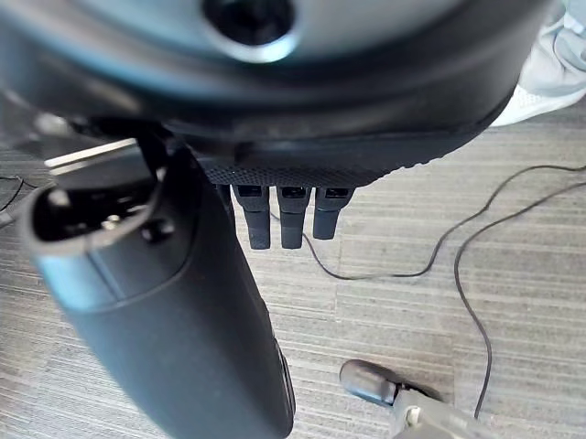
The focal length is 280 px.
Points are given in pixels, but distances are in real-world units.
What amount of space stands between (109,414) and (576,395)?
1.081 m

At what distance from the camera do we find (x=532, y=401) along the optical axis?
525 millimetres

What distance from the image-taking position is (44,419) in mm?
780

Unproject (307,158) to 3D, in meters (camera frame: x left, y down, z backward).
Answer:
(-0.003, -0.016, -0.062)

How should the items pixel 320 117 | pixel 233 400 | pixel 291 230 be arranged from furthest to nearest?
pixel 291 230, pixel 233 400, pixel 320 117

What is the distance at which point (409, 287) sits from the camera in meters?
0.636

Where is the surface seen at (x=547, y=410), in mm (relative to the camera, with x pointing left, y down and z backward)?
(-492, 350, -517)

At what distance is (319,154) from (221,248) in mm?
31

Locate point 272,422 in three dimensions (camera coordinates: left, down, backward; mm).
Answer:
(6, 60, -85)

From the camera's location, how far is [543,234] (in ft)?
1.969

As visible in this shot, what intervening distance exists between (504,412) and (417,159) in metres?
0.709

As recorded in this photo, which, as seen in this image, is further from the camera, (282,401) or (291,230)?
(291,230)

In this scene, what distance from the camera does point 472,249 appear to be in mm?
627

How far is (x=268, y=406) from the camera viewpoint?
0.083 metres

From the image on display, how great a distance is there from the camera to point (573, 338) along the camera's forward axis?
0.540m

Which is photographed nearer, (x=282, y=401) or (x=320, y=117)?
(x=320, y=117)

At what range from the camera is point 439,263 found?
634 mm

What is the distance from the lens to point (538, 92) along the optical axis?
62.6cm

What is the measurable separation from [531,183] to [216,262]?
821 mm

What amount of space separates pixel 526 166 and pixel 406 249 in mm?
344

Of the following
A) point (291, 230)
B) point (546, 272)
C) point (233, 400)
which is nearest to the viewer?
point (233, 400)

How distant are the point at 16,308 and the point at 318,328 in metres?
1.063
